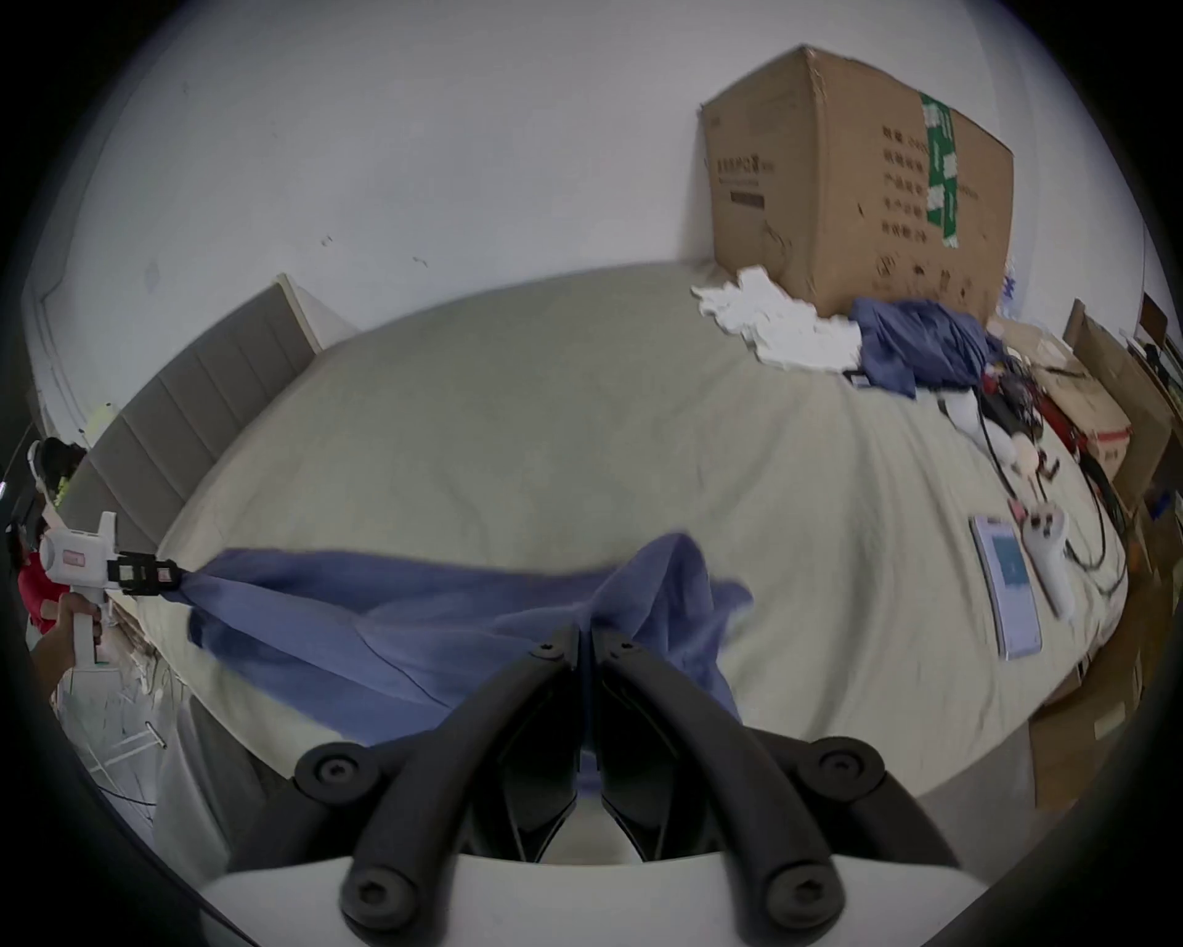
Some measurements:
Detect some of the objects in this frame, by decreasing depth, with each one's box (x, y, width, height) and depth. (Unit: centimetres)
white cloth: [691, 266, 170, 106]; 42.2 cm
white cloth: [140, 264, 984, 531]; 39.6 cm

